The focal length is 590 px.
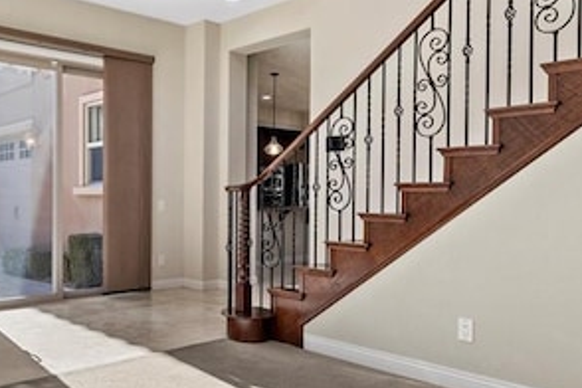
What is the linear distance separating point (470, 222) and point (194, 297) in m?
3.37

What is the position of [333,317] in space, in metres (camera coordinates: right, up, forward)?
(0.26, -0.83, 4.07)

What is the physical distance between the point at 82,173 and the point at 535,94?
4.12 m

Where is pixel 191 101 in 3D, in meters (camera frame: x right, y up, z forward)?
(-1.17, 1.06, 6.69)

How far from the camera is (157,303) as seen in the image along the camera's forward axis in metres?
5.61

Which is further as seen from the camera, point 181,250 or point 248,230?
point 181,250

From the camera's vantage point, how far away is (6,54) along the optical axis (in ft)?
16.9

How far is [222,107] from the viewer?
6.73 m

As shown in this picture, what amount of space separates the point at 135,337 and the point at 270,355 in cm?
106

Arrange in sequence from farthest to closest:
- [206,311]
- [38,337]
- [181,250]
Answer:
[181,250] → [206,311] → [38,337]

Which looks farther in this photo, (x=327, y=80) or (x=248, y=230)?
(x=327, y=80)

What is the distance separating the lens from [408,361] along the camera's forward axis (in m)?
3.70

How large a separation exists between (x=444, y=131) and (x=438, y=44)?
0.70m

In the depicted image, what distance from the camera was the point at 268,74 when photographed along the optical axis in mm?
9209

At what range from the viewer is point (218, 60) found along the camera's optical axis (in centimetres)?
674

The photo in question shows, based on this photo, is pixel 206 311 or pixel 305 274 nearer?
pixel 305 274

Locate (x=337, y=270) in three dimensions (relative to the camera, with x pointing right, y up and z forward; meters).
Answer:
(0.28, -0.51, 4.05)

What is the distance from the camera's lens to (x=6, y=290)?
17.1ft

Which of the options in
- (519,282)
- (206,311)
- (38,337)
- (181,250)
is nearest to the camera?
(519,282)

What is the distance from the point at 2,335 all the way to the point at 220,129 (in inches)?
135

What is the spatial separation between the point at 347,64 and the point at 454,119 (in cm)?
116

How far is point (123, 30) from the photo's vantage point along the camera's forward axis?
607cm

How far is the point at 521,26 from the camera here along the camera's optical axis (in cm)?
457
